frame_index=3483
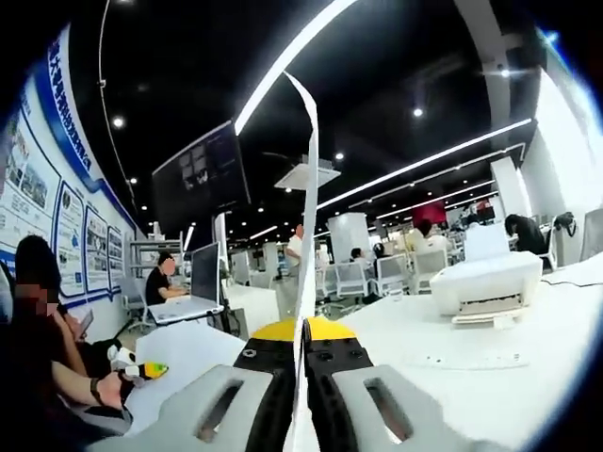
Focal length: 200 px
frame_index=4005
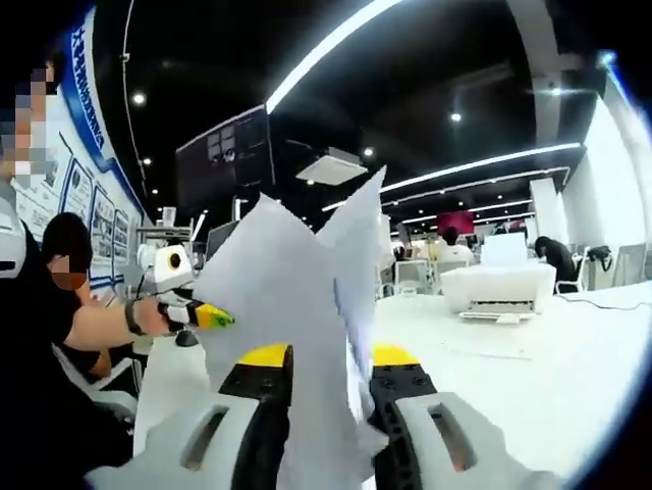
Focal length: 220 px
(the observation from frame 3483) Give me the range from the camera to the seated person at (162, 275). Depth: 1.99 m.
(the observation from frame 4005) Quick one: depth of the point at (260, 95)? Around 1.94 m.
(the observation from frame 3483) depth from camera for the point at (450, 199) Around 4.71 m.
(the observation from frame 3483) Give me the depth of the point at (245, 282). The point at (245, 282) sits about 3.62 m away.
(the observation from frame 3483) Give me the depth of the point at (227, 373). Looks like 0.05 m.
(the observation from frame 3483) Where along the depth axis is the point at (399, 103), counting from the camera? The depth is 2.07 m.
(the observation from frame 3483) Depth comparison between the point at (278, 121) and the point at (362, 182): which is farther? It's the point at (362, 182).
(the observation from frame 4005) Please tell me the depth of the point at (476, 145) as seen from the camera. Depth: 2.69 m.
